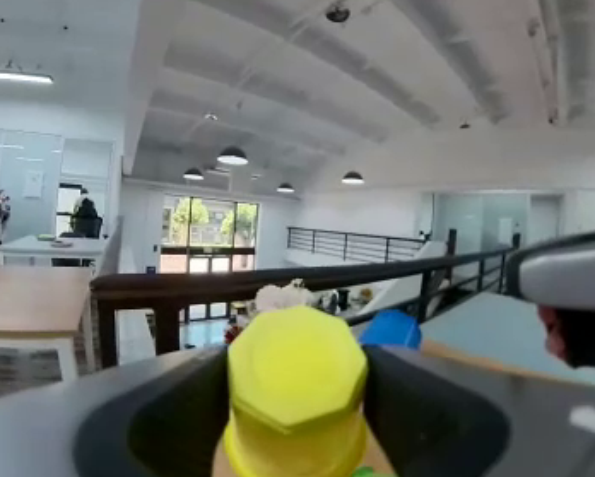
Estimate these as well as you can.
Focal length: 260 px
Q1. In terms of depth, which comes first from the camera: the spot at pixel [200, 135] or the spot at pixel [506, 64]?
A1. The spot at pixel [506, 64]

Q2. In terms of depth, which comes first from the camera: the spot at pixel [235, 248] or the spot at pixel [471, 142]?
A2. The spot at pixel [471, 142]

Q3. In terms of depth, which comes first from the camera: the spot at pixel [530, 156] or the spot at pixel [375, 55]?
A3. The spot at pixel [375, 55]

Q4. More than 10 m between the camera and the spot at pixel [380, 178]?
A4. No

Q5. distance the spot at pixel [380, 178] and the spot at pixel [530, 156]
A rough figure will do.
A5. 3.5 m

